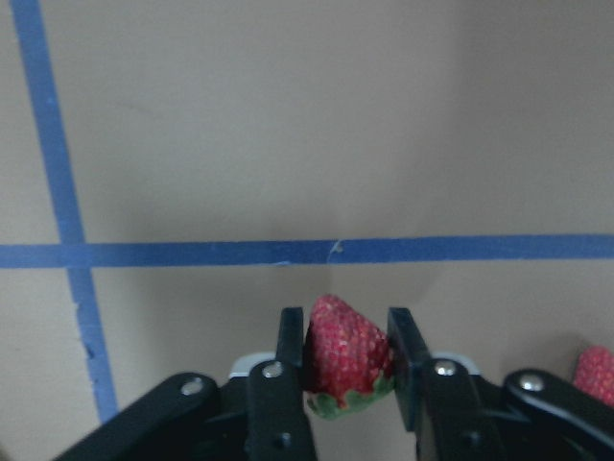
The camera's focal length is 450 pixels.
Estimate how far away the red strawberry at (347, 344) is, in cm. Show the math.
Real span ≈ 3.4 cm
Endpoints: (346, 304), (350, 411)
Apparent span = √((350 - 346)² + (411 - 304)²) = 107 px
Distance from the camera = focal length · real span / apparent span = 450 · 3.4 / 107 = 14.3 cm
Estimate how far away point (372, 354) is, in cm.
14.1
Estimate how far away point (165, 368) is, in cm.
18.5
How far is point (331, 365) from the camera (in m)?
0.138
